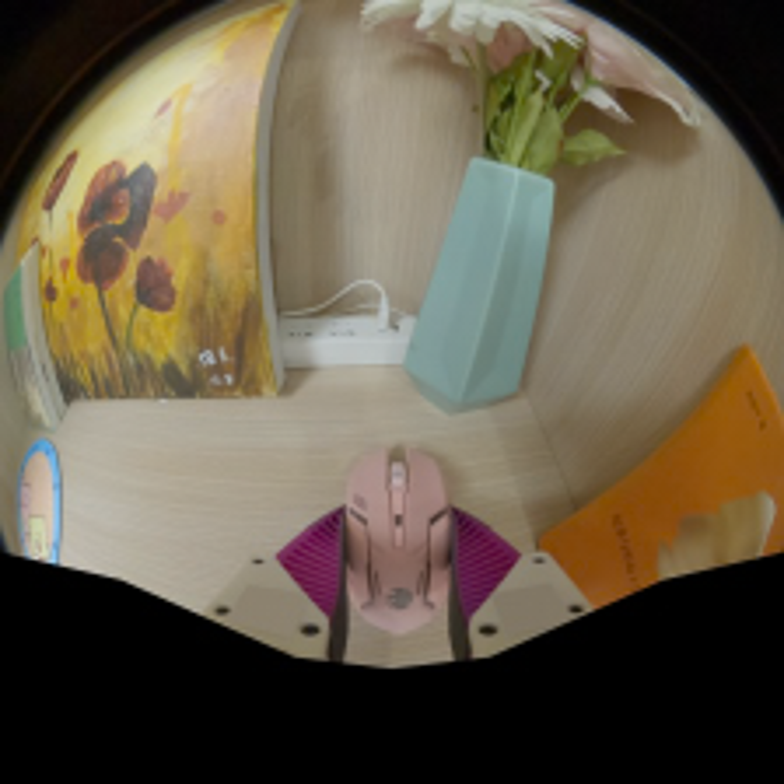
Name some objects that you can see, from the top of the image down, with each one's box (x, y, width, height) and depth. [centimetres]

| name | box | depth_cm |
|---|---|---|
| teal vase | [406, 158, 147, 255] | 18.3 |
| white power strip | [280, 315, 136, 53] | 27.4 |

